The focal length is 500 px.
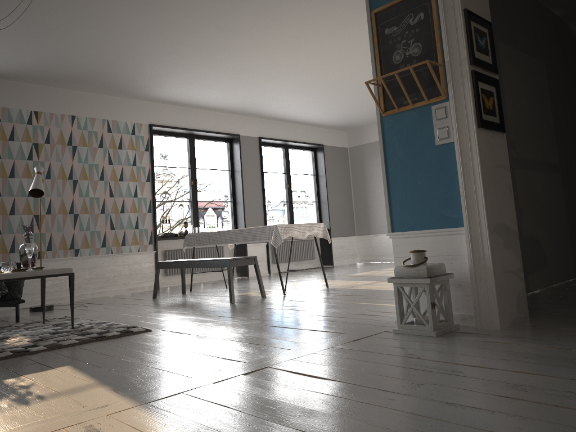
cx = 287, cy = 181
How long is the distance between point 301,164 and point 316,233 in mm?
48994

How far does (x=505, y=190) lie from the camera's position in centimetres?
314

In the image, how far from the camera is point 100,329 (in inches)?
151

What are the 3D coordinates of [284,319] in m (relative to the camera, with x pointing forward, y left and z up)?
(3.82, 0.03, -1.05)

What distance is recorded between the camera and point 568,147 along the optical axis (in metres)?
5.47

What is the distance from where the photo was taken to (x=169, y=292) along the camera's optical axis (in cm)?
706

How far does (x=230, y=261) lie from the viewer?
5239 mm

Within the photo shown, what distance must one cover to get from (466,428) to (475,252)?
5.25 feet

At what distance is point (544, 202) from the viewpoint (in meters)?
4.76

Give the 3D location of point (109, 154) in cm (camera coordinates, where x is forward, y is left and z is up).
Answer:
(750, 268, 42)

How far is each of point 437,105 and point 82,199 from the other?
560 centimetres

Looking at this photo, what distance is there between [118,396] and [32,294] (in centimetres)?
518

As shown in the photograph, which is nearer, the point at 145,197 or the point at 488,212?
the point at 488,212

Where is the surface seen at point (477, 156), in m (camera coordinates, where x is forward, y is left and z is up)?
(2.96, -1.13, 0.15)

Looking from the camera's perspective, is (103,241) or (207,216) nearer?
(103,241)

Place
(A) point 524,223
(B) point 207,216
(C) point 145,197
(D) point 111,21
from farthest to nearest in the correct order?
1. (B) point 207,216
2. (C) point 145,197
3. (D) point 111,21
4. (A) point 524,223

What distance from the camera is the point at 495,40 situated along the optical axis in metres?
4.48

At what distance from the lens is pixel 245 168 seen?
927 centimetres

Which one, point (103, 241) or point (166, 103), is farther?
point (166, 103)

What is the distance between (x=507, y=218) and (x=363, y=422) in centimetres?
196

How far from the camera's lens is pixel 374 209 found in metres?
10.9

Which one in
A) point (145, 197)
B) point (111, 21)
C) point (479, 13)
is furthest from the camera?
point (145, 197)

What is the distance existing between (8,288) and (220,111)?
4.96 meters
